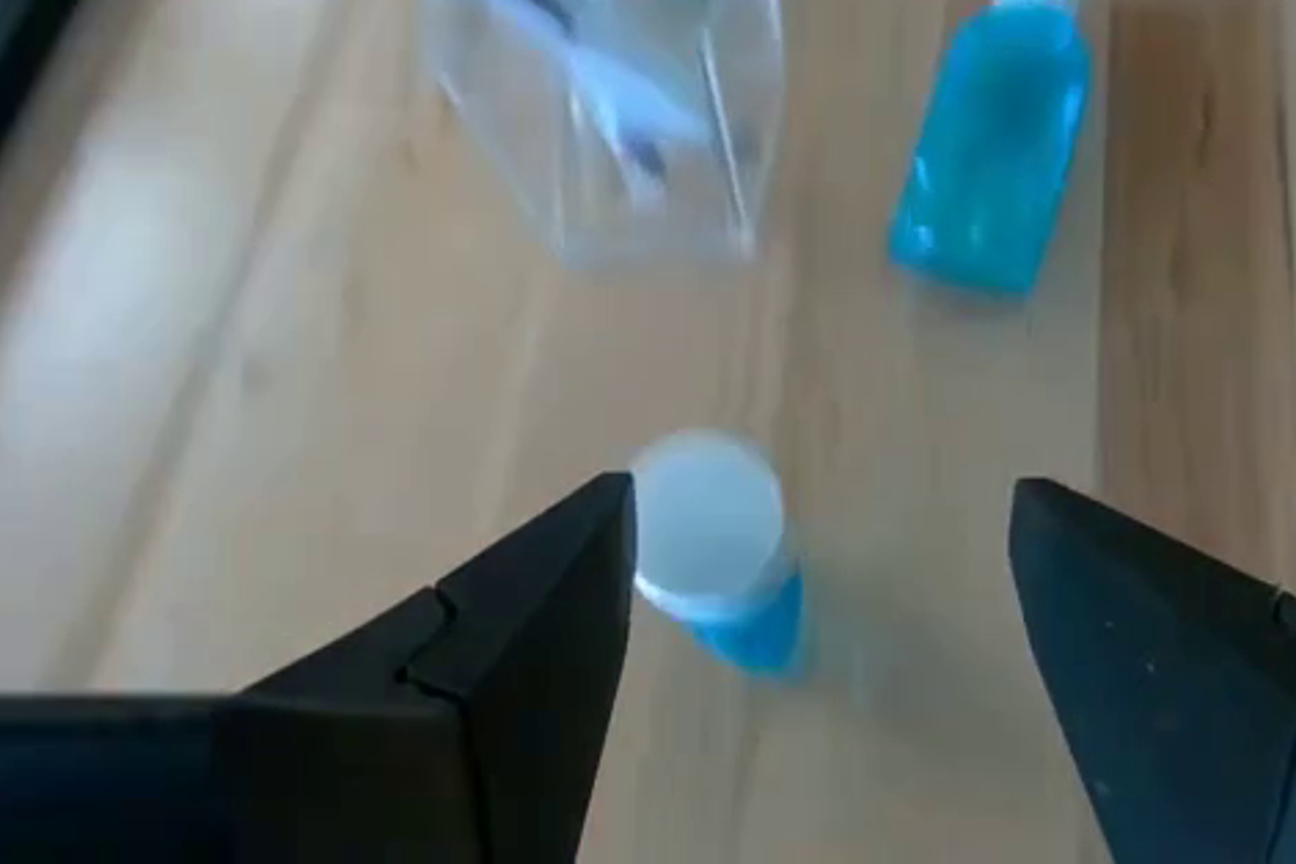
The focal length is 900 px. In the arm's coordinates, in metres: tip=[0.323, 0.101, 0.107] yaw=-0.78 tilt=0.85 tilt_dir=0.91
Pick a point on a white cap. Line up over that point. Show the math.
White cap: pixel (711, 557)
Going straight down, the gripper lands at: (854, 679)
Error right in the image ≈ -0.016 m
Error up in the image ≈ 0.001 m
Image right, in the arm's axes = (cos(yaw), sin(yaw)) = (cos(-0.78), sin(-0.78)) = (0.711, -0.703)
Image up, in the arm's axes = (-sin(yaw), cos(yaw)) = (0.703, 0.711)
Move = error right × image right + error up × image up = -0.016 × (0.711, -0.703) + 0.001 × (0.703, 0.711) = (-0.011, 0.012) m
New position = tip + move = (0.323, 0.101) + (-0.011, 0.012) = (0.312, 0.113) m
Length of the move = √((-0.011)² + 0.012²) = 0.016 m
Lined up before the move (within 0.02 m)? 0.016 < 0.02, so yes
